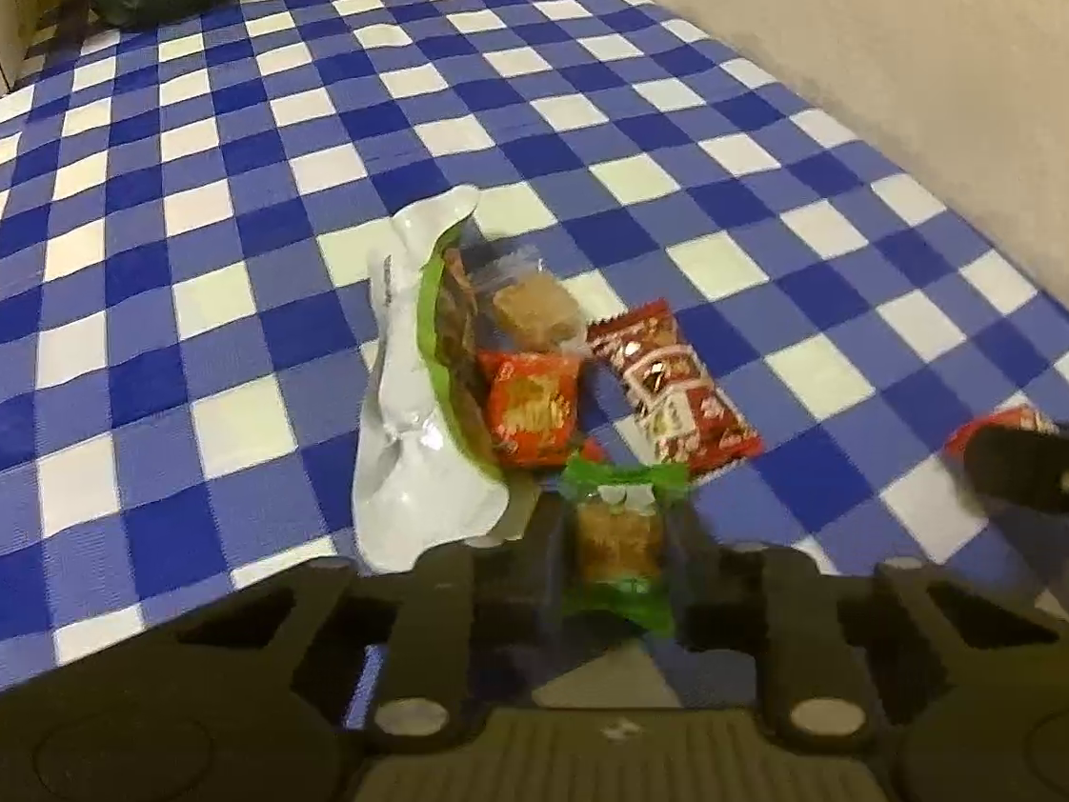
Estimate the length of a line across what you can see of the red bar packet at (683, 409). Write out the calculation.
Real span ~ 5.2 cm
Edge pixels: (631, 312), (717, 471)
Span in the image = sqrt((717 - 631)**2 + (471 - 312)**2) = 181 px
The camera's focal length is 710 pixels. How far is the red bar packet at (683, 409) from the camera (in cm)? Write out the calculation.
Depth = focal length * real span / span in the image = 710 * 5.2 / 181 = 20.4 cm
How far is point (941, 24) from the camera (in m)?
0.267
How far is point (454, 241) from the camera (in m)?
0.202
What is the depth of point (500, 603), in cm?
9.1
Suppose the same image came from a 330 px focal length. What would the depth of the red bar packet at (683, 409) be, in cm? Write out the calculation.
Depth = focal length * real span / span in the image = 330 * 5.2 / 181 = 9.5 cm
